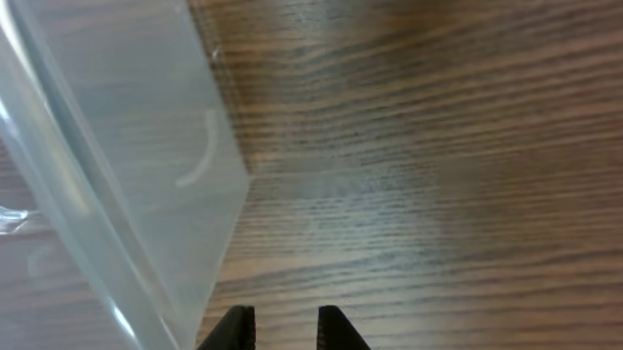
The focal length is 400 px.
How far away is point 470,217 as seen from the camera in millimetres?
164

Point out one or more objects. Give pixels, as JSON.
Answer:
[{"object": "container wall", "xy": [121, 209]}]

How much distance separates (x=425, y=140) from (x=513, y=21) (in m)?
0.046

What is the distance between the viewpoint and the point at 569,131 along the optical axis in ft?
0.475

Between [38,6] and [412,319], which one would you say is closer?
[38,6]

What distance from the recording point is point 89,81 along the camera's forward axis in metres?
0.155

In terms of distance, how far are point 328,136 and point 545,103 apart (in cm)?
7.4

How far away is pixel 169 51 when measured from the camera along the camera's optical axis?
0.146 metres

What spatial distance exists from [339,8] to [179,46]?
5.9 cm

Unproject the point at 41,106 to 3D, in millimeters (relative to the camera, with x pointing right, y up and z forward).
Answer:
(-116, 29, 162)

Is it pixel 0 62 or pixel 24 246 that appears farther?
pixel 24 246

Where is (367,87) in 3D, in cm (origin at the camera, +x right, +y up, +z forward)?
(2.0, 3.1, 14.5)

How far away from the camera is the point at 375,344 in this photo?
0.668ft

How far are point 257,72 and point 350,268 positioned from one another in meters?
0.096

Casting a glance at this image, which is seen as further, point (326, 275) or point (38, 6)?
point (326, 275)

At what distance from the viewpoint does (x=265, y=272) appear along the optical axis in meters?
0.191

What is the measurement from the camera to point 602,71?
5.30 inches

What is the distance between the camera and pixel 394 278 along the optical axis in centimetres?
18.3
